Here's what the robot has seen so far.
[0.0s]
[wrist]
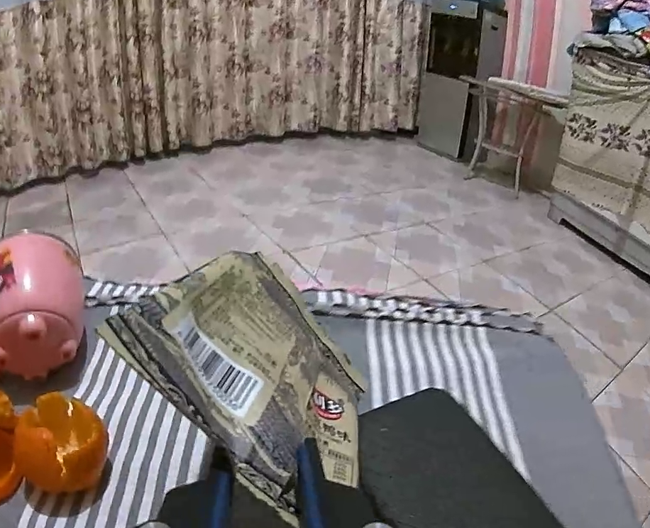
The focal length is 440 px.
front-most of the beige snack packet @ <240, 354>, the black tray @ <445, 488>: the beige snack packet
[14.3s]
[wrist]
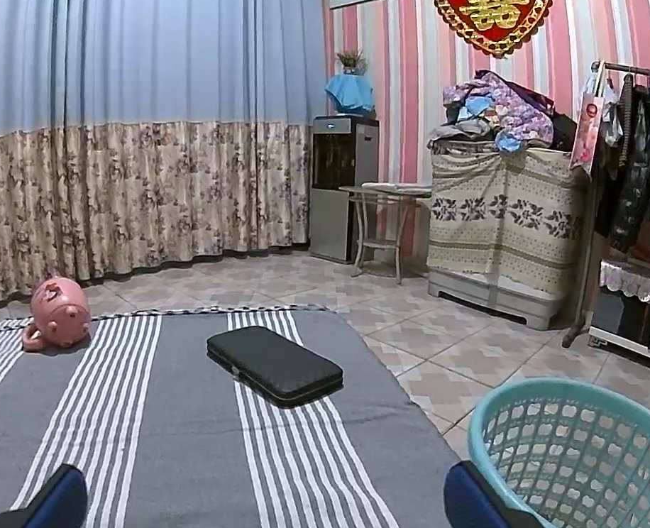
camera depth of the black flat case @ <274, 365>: 1.4 ft
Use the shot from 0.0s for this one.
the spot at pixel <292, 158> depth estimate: 7.2 ft
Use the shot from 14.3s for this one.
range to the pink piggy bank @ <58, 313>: 1.4 ft
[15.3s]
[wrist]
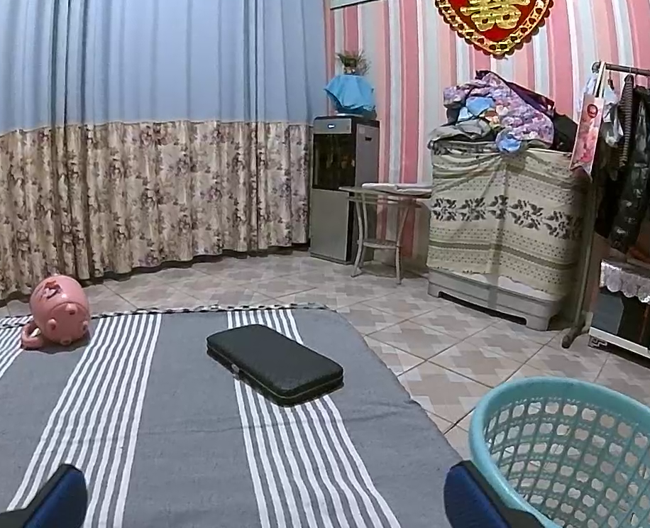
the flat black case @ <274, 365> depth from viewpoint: 1.4 ft
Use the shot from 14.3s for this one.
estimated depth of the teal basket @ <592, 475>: 1.2 ft
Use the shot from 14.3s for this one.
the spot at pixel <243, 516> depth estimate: 0.8 ft
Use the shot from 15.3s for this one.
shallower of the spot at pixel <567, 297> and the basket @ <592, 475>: the basket @ <592, 475>
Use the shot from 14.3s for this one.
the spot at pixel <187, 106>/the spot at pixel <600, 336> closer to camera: the spot at pixel <600, 336>
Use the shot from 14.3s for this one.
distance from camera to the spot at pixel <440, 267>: 7.6 ft
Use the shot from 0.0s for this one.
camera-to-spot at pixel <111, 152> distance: 6.4 ft
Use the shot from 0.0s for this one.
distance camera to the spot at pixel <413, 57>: 8.4 ft
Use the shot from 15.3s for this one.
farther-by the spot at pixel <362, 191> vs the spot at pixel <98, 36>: 2.4 ft
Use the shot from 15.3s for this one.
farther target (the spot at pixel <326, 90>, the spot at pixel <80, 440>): the spot at pixel <326, 90>
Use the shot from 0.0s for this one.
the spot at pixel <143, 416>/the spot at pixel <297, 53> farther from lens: the spot at pixel <297, 53>
